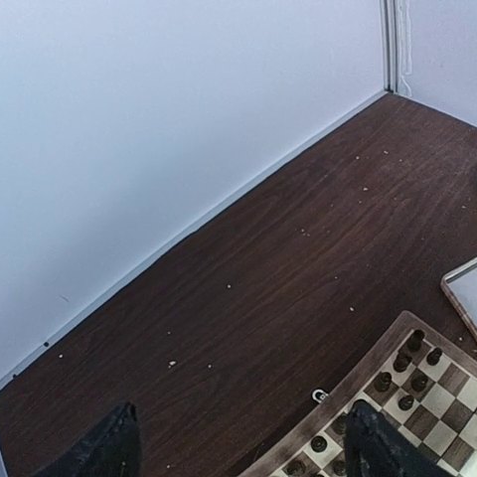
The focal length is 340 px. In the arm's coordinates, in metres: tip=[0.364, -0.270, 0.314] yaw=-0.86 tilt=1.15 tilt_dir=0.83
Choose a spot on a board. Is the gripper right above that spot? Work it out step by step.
Board: at (443, 421)
Where the gripper would land: (310, 465)
Offset right in the picture ≈ 0.148 m
Offset up in the picture ≈ 0.022 m
Picture right, in the arm's axes = (cos(yaw), sin(yaw)) = (cos(-0.86), sin(-0.86)) = (0.652, -0.758)
Picture up, in the arm's axes = (-sin(yaw), cos(yaw)) = (0.758, 0.652)
Move = offset right × picture right + offset up × picture up = 0.148 × (0.652, -0.758) + 0.022 × (0.758, 0.652) = (0.113, -0.098) m
Target = tip + move = (0.364, -0.270) + (0.113, -0.098) = (0.477, -0.368) m
Distance to move = √(0.113² + (-0.098)²) = 0.150 m
Lined up (within 0.02 m)? 0.150 ≥ 0.02, so no
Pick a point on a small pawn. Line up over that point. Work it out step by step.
Small pawn: at (434, 357)
Where the gripper would land: (310, 465)
Offset right in the picture ≈ 0.150 m
Offset up in the picture ≈ 0.094 m
Picture right, in the arm's axes = (cos(yaw), sin(yaw)) = (cos(-0.86), sin(-0.86)) = (0.652, -0.758)
Picture up, in the arm's axes = (-sin(yaw), cos(yaw)) = (0.758, 0.652)
Move = offset right × picture right + offset up × picture up = 0.150 × (0.652, -0.758) + 0.094 × (0.758, 0.652) = (0.169, -0.052) m
Target = tip + move = (0.364, -0.270) + (0.169, -0.052) = (0.533, -0.322) m
Distance to move = √(0.169² + (-0.052)²) = 0.177 m
Lined up to begin with (within 0.02 m)? 0.177 ≥ 0.02, so no
